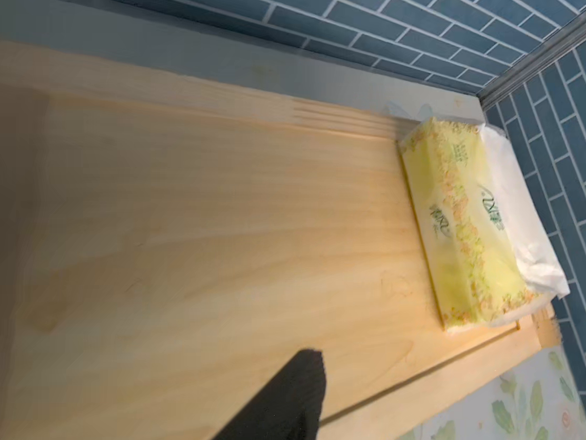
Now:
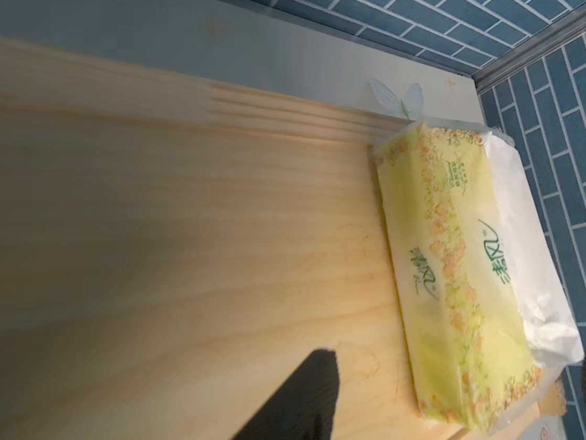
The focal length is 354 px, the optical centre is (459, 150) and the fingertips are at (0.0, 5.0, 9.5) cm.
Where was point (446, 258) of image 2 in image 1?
[455, 207]
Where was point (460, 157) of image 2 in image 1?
[462, 141]
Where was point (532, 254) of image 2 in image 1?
[523, 215]
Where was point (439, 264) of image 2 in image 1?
[450, 212]
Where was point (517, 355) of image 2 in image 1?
[512, 279]
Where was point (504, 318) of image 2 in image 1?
[500, 251]
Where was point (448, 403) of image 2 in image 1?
[462, 307]
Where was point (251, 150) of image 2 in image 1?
[314, 141]
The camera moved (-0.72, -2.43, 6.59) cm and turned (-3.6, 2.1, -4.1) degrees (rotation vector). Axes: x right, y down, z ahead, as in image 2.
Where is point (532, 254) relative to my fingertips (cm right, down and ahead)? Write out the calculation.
In image 1: (523, 215)
Lens distortion: small
With the camera's turn undone = (523, 215) rotated by (3.6, -2.1, 4.1) degrees = (505, 196)
Parallax in y = 196 − 254 = -58 px
Pixels from centre = 196 − 150 = 46 px
Depth = (focal length × move down − pixels from centre × move ahead) ÷ parallax = (354 × (-2.43) − 46 × 6.59) ÷ (-58) = (-860.22 − 303.14) ÷ (-58) = -1163.36 ÷ (-58) = 20.1 cm
Right of the camera ≈ 4.1 cm
Down from the camera ≈ 5.5 cm
Offset = (right, down, depth) − fingertips = (4.1, 5.5, 20.1) − (0.0, 5.0, 9.5) = (4.1, 0.5, 10.6) cm
Is that point where the fingertips would close? no
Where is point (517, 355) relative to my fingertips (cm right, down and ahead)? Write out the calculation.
In image 1: (512, 279)
Lens distortion: small
With the camera's turn undone = (512, 279) rotated by (3.6, -2.1, 4.1) degrees = (490, 257)
Parallax in y = 257 − 355 = -98 px
Pixels from centre = 257 − 150 = 107 px
Depth = (focal length × move down − pixels from centre × move ahead) ÷ parallax = (354 × (-2.43) − 107 × 6.59) ÷ (-98) = (-860.22 − 705.13) ÷ (-98) = -1565.35 ÷ (-98) = 16.0 cm
Right of the camera ≈ 2.6 cm
Down from the camera ≈ 8.7 cm
Offset = (right, down, depth) − fingertips = (2.6, 8.7, 16.0) − (0.0, 5.0, 9.5) = (2.6, 3.7, 6.5) cm
Is that point where the fingertips would close? no
